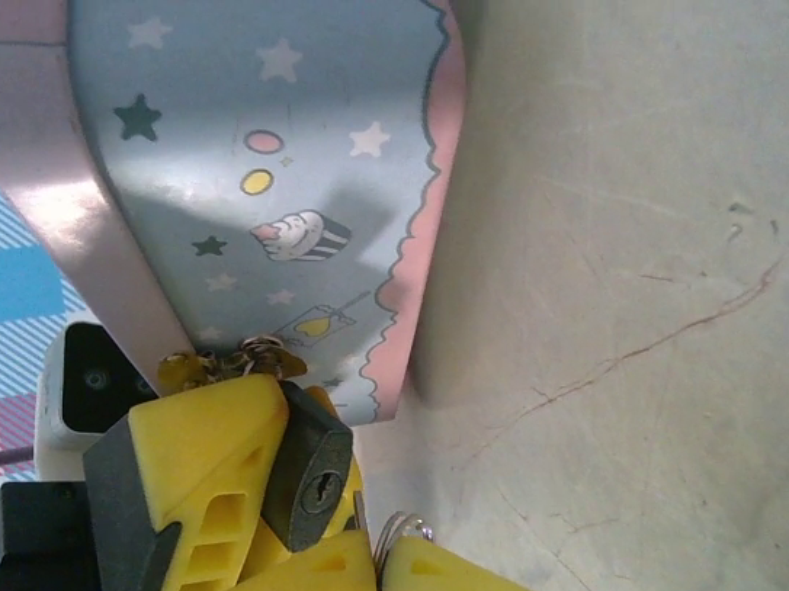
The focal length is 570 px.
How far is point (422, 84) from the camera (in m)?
0.096
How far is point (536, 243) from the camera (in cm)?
12.3
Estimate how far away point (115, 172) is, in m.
0.092
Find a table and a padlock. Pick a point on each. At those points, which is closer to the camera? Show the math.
Table: pixel (667, 291), depth: about 8.9 cm
Padlock: pixel (311, 479), depth: about 12.8 cm
Comparison: 8.9 < 12.8
Answer: table
